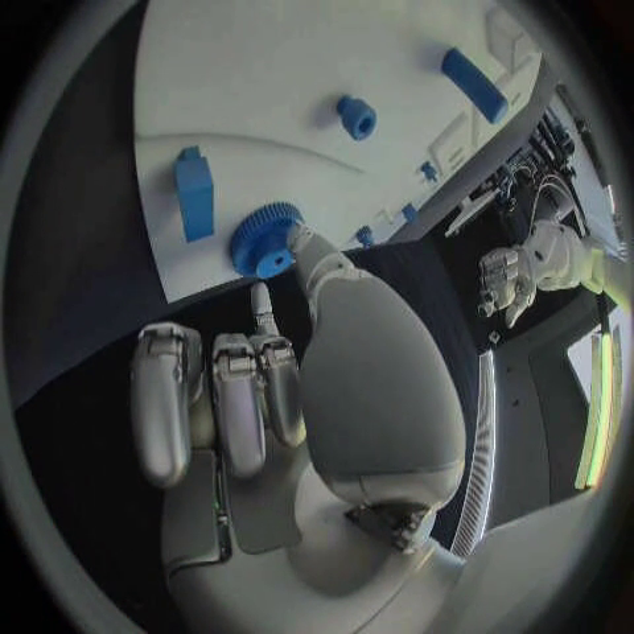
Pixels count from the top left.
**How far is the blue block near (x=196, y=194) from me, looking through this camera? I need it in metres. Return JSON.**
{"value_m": 0.048}

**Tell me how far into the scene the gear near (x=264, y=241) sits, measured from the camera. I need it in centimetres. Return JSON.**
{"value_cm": 11.7}

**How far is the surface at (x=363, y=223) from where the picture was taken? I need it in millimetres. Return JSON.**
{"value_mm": 218}

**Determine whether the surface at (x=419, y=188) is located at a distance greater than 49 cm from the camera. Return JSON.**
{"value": false}

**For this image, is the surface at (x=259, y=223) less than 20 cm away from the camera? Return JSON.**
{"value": true}

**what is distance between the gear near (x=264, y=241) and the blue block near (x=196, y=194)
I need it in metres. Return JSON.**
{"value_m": 0.070}

